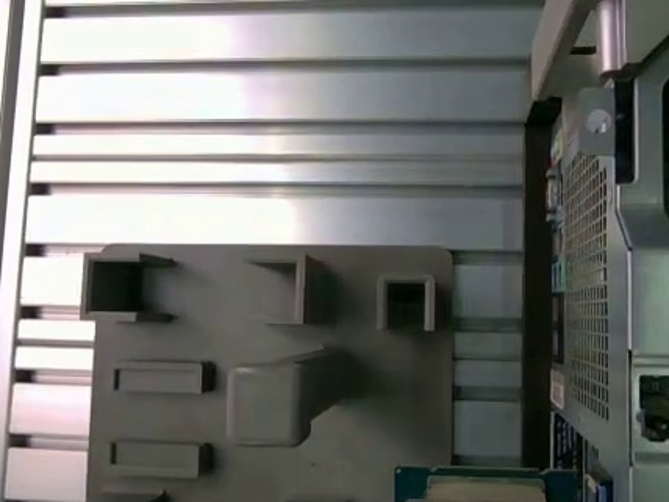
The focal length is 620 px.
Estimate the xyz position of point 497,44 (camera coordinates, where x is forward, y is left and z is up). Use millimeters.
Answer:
(368, -99, 126)

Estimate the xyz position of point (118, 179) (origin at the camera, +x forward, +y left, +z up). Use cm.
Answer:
(40.9, 13.7, 4.6)

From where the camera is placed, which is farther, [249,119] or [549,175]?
[249,119]

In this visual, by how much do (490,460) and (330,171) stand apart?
0.640ft

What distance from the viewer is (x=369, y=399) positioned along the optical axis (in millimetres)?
357

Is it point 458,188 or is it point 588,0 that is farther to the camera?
point 458,188

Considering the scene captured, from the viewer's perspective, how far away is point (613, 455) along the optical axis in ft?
0.648

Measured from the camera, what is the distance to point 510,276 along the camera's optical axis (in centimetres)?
35.4

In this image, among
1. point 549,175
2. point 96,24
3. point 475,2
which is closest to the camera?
point 549,175

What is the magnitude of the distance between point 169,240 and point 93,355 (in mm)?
86

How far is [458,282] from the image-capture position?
0.359m

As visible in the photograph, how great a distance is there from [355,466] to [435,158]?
7.34 inches

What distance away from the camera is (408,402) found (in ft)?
1.157

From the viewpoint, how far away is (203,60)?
0.404 m

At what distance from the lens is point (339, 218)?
0.376 m

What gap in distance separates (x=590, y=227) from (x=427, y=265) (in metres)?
0.128

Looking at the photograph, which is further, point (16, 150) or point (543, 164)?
point (16, 150)

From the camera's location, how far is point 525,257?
336 millimetres

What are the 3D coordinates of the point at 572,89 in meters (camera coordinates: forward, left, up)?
(0.293, -0.117, 0.079)

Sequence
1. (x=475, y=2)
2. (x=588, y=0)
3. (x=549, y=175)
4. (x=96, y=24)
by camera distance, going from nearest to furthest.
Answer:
(x=588, y=0)
(x=549, y=175)
(x=475, y=2)
(x=96, y=24)

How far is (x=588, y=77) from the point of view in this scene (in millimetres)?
281

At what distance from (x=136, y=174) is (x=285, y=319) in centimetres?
14.9

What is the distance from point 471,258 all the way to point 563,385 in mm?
98
